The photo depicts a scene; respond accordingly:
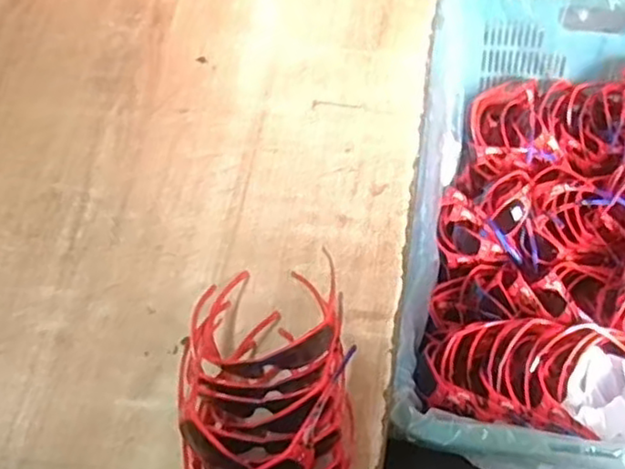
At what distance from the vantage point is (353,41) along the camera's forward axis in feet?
2.902

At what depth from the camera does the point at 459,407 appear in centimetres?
69.7

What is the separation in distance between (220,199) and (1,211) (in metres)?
0.233

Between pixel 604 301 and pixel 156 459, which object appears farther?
pixel 604 301

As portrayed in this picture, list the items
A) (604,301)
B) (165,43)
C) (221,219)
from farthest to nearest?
(165,43), (604,301), (221,219)

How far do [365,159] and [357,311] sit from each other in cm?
19.3

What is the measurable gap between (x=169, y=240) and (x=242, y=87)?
220 mm

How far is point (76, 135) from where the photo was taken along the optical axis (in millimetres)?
855

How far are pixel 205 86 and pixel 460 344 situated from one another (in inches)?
17.03

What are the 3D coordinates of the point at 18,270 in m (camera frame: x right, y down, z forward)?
(-0.292, 0.046, 0.755)

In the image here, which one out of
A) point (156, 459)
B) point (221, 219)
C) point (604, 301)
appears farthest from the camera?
point (604, 301)

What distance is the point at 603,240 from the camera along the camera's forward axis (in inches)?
34.53

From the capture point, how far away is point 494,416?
0.688m

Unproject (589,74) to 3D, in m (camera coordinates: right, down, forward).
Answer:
(0.432, -0.244, 1.036)

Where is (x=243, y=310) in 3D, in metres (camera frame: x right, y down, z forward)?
(-0.064, 0.081, 0.692)

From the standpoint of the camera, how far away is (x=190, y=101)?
861 mm

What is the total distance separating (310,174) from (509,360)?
30.5cm

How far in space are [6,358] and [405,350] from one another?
1.260 feet

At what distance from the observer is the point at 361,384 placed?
2.038 ft

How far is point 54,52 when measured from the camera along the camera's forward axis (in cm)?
94.0

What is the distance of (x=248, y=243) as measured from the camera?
73.6cm
